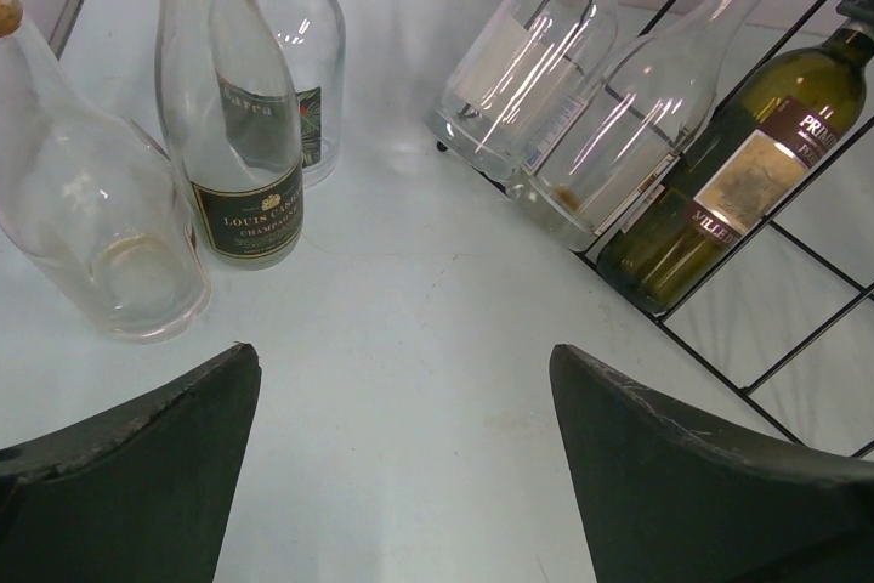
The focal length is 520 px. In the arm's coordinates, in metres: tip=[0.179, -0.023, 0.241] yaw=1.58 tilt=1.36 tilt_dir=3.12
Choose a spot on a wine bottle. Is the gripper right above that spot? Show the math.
Wine bottle: at (784, 120)
Where the gripper would land: (353, 474)
Offset right in the picture ≈ 0.274 m
Offset up in the picture ≈ 0.209 m
Picture right, in the arm's axes = (cos(yaw), sin(yaw)) = (cos(1.58), sin(1.58)) = (-0.009, 1.000)
Picture up, in the arm's axes = (-sin(yaw), cos(yaw)) = (-1.000, -0.009)
Move = offset right × picture right + offset up × picture up = 0.274 × (-0.009, 1.000) + 0.209 × (-1.000, -0.009) = (-0.211, 0.272) m
New position = tip + move = (0.179, -0.023) + (-0.211, 0.272) = (-0.032, 0.249) m
Distance to move = √((-0.211)² + 0.272²) = 0.344 m
Lined up (within 0.02 m)? 0.344 ≥ 0.02, so no
